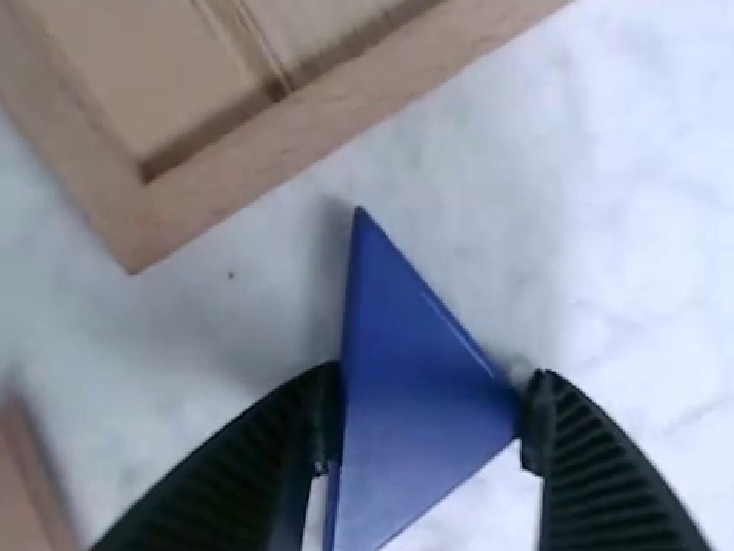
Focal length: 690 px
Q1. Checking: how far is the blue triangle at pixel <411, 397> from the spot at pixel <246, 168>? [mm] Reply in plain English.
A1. Around 46 mm.

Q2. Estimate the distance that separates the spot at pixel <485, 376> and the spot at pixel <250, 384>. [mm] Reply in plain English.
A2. 40 mm or so.

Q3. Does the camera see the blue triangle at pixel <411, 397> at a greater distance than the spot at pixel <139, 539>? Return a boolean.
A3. True

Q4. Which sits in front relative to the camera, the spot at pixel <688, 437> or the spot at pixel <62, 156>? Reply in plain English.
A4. The closer one is the spot at pixel <62, 156>.

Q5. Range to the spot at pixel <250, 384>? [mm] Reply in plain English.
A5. 121 mm, roughly.

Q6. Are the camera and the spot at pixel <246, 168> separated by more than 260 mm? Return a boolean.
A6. False

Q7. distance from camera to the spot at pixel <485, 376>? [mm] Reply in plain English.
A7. Maybe 115 mm.

